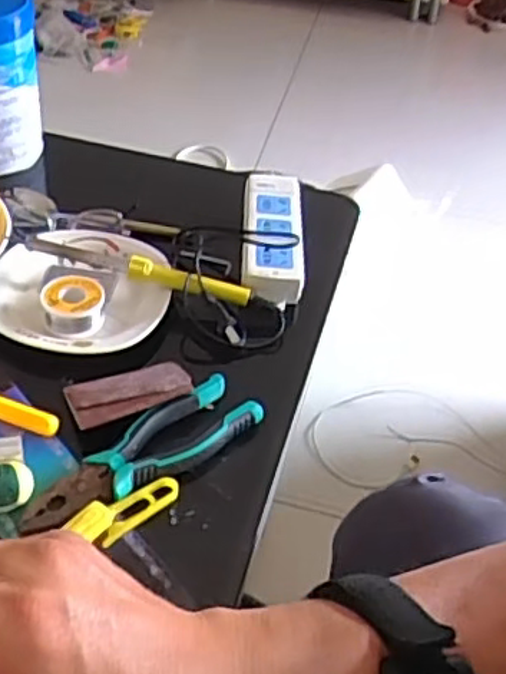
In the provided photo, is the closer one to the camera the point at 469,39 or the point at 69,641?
the point at 69,641

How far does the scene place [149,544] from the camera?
53.8cm

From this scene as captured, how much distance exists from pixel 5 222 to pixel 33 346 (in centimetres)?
15.3

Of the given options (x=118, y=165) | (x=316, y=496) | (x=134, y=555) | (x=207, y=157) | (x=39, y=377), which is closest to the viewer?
(x=134, y=555)

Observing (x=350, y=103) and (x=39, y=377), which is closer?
(x=39, y=377)

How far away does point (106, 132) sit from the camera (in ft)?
6.822

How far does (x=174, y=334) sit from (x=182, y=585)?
0.272 meters

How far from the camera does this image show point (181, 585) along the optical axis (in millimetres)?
521

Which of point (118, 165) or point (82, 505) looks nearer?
point (82, 505)

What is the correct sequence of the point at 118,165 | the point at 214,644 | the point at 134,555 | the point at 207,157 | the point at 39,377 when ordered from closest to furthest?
1. the point at 214,644
2. the point at 134,555
3. the point at 39,377
4. the point at 118,165
5. the point at 207,157

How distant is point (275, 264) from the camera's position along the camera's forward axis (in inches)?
28.67

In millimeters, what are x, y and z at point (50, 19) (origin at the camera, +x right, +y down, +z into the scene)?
(-497, -782, 1924)

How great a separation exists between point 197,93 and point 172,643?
6.673 ft

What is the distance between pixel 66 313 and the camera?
649 mm

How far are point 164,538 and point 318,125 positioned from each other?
172.7cm

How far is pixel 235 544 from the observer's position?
1.811ft

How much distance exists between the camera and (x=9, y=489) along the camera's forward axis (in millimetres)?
528

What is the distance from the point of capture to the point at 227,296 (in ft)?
2.300

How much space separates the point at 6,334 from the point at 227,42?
65.01 inches

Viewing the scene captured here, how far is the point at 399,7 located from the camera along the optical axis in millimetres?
2141

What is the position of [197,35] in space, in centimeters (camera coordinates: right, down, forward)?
(-14.7, -78.8, 208.1)

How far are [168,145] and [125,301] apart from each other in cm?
161.0

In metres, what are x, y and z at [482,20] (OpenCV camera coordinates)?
(0.605, -0.842, 2.204)
